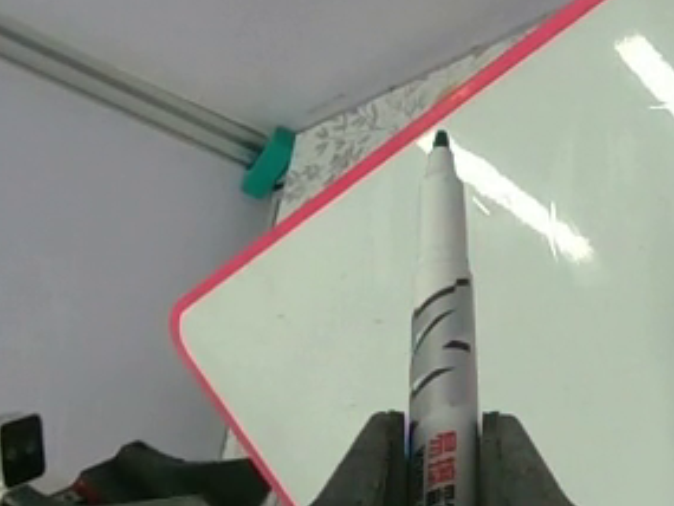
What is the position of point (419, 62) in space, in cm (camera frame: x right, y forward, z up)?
(7.1, 86.0, 15.8)

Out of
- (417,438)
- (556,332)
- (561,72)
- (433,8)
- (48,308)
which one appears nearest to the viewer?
(417,438)

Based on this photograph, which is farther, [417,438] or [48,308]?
[48,308]

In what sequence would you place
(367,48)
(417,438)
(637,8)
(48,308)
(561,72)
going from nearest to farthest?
(417,438) < (637,8) < (561,72) < (367,48) < (48,308)

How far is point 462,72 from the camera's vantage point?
0.808 meters

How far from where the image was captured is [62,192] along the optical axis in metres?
0.971

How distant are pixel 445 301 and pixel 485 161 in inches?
9.36

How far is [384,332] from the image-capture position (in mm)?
444

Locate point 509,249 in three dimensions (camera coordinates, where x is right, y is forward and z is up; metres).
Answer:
(0.066, 0.387, 0.001)

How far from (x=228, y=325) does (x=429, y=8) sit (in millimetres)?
375

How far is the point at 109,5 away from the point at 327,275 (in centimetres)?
51.2

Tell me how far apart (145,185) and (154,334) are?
14.4cm

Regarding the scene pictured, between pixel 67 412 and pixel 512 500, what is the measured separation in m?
0.882

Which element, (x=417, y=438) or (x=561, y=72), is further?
(x=561, y=72)

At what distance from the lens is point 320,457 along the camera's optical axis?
19.90 inches

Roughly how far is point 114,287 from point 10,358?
0.116 m

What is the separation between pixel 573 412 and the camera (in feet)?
1.310

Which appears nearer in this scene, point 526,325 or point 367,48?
point 526,325

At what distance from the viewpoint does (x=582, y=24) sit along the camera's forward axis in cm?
33.4

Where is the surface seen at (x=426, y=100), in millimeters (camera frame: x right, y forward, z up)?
(75, 836, 123)

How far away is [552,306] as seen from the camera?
0.385 metres

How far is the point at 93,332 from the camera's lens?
96.5cm

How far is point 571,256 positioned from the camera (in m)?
0.371
